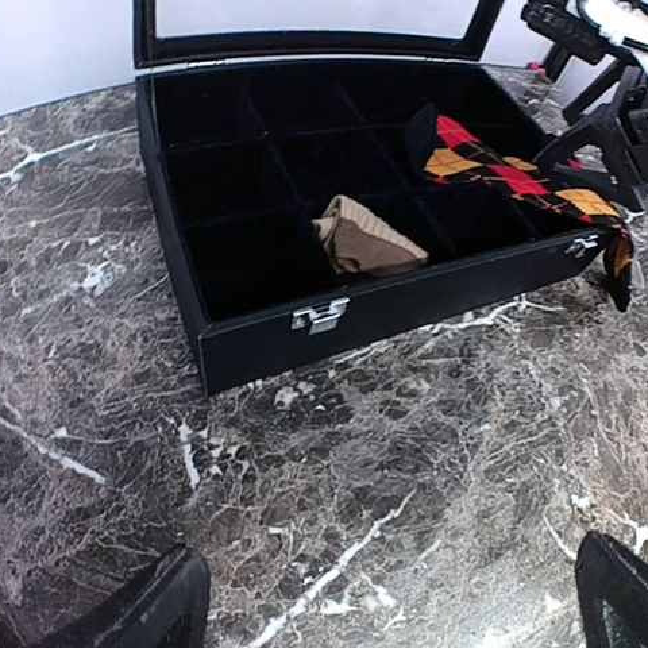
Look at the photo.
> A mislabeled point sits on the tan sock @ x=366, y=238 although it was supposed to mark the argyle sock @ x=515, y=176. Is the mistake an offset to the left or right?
Left
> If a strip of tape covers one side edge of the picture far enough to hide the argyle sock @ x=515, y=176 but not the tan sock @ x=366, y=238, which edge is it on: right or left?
Right
